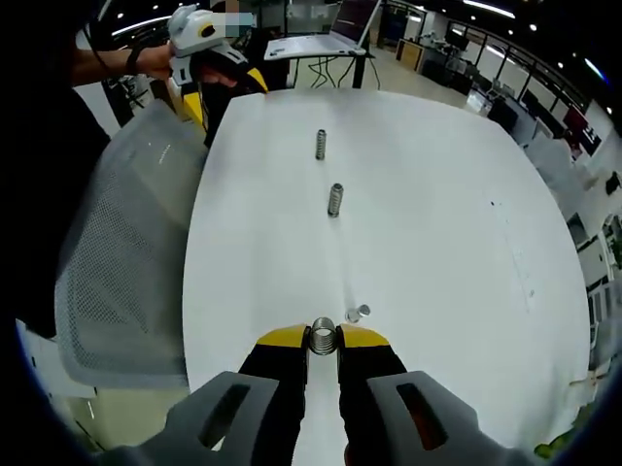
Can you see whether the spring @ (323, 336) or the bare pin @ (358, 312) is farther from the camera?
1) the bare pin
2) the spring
1
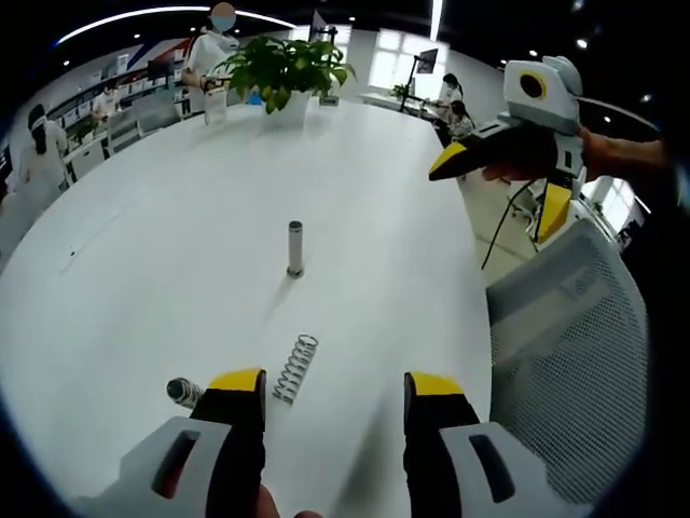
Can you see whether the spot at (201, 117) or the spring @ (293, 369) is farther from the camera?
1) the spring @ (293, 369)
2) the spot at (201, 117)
2
